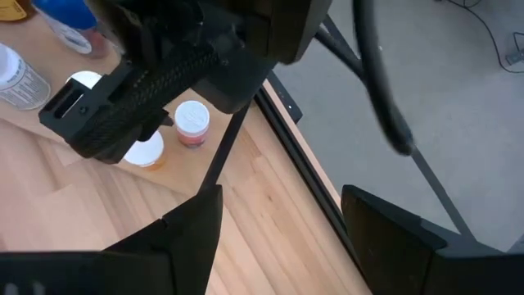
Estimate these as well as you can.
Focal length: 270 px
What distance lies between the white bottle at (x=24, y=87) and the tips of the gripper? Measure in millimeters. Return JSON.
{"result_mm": 339}
